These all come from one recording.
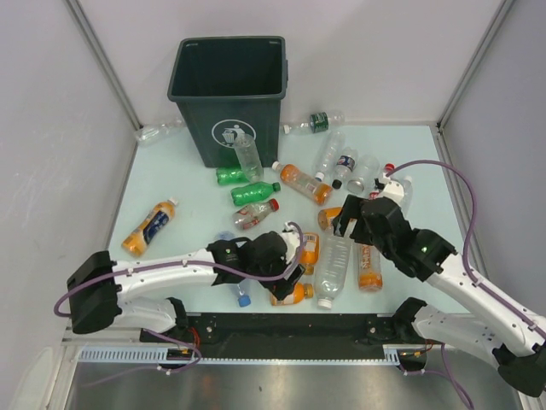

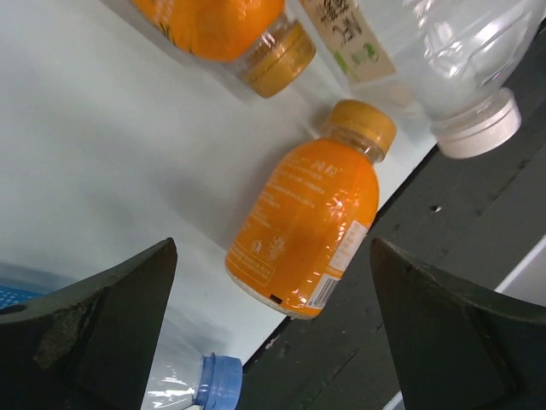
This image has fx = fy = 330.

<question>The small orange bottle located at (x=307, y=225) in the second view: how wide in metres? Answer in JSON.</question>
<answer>{"answer_m": 0.060}</answer>
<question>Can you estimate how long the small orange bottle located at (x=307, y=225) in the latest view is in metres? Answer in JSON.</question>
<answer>{"answer_m": 0.116}</answer>
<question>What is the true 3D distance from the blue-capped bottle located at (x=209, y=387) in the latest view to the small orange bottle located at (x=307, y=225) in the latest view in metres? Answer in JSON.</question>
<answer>{"answer_m": 0.120}</answer>
